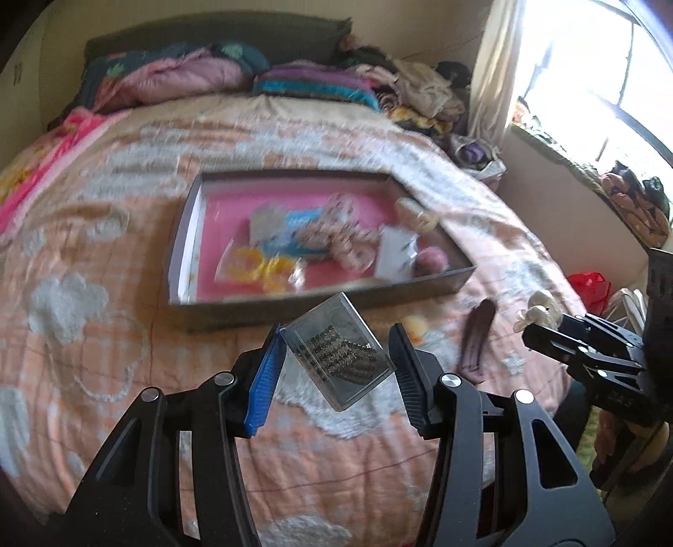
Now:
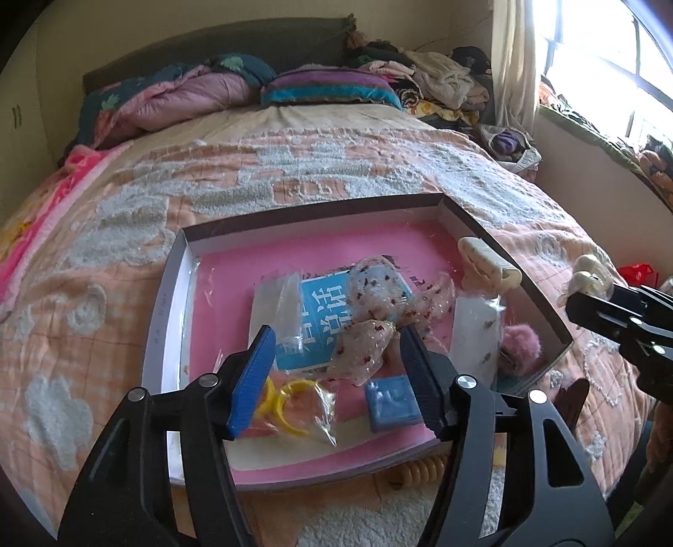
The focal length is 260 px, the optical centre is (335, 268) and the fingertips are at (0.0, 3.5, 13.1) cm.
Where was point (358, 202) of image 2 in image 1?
[328, 172]
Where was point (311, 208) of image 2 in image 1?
[294, 172]
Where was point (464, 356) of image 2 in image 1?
[387, 262]
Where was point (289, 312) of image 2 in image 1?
[275, 231]
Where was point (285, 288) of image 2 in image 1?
[273, 217]
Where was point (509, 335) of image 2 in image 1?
[420, 253]
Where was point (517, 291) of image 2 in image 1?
[433, 233]
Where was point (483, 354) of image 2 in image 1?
[401, 263]
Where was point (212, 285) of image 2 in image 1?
[218, 212]
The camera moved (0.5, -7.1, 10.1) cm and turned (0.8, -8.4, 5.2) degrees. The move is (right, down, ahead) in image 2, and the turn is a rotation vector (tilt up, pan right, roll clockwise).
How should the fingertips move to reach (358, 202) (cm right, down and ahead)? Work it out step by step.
Match in image 1: (328, 172)
Lens distortion: too large to triangulate
Estimated depth ≈ 26.8 cm
Right of the camera ≈ 2.4 cm
Down from the camera ≈ -7.0 cm
Offset = (right, down, depth) - fingertips = (2.4, -7.0, 26.8) - (0.0, 3.5, 13.1) = (2.4, -10.5, 13.7) cm
Would the fingertips close on that exact spot? no
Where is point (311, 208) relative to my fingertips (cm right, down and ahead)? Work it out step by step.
Match in image 1: (294, 172)
Lens distortion: too large to triangulate
Estimated depth ≈ 25.8 cm
Right of the camera = (x - centre x) · depth / focal length = (311 - 335) · 25.8 / 260 = -2.4 cm
Down from the camera = (y - centre y) · depth / focal length = (208 - 268) · 25.8 / 260 = -6.0 cm
Offset = (right, down, depth) - fingertips = (-2.4, -6.0, 25.8) - (0.0, 3.5, 13.1) = (-2.4, -9.5, 12.7) cm
Would the fingertips close on that exact spot? no
